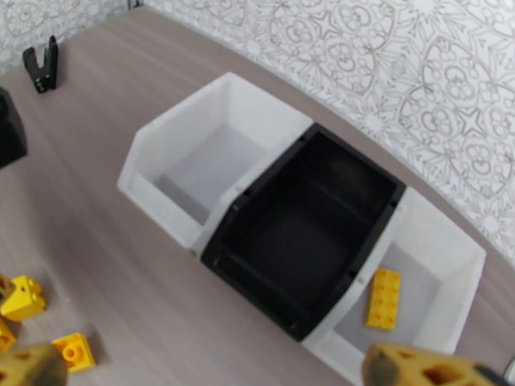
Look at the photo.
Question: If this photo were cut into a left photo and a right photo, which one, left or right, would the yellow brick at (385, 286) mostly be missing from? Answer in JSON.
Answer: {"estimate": "left"}

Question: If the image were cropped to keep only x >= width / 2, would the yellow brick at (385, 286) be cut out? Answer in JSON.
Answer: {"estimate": "no"}

